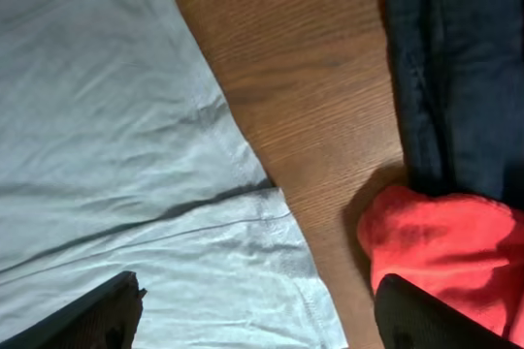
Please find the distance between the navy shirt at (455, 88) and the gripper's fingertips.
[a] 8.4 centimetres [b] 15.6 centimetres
[b] 15.6 centimetres
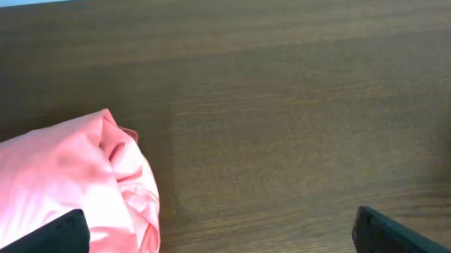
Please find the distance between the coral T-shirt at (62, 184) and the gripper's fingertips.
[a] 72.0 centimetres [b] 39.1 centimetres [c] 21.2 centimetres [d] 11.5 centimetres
[c] 21.2 centimetres
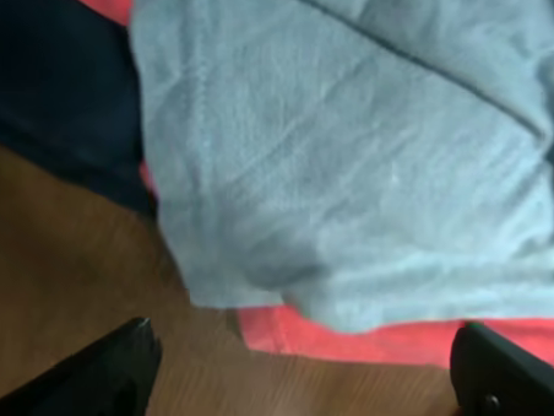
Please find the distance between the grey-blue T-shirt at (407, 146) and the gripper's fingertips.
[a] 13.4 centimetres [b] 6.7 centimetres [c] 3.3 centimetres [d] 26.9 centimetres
[b] 6.7 centimetres
